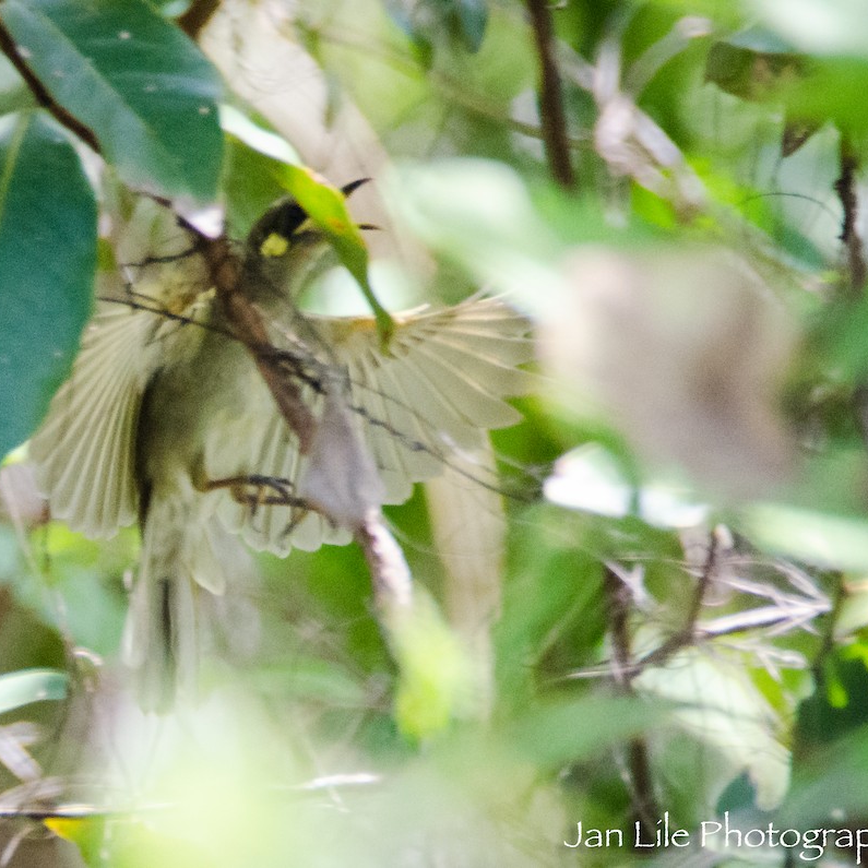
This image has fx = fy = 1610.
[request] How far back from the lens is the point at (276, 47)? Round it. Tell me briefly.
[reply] About 22 in from the camera.
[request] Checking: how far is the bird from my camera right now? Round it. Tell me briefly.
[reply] 24 in, roughly.
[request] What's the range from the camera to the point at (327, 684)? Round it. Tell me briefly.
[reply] About 21 in.
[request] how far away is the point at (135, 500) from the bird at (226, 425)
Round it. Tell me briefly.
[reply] ~2 in
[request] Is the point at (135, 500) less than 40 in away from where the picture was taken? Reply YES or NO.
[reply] YES
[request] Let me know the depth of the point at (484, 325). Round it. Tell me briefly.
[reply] 22 in or so.
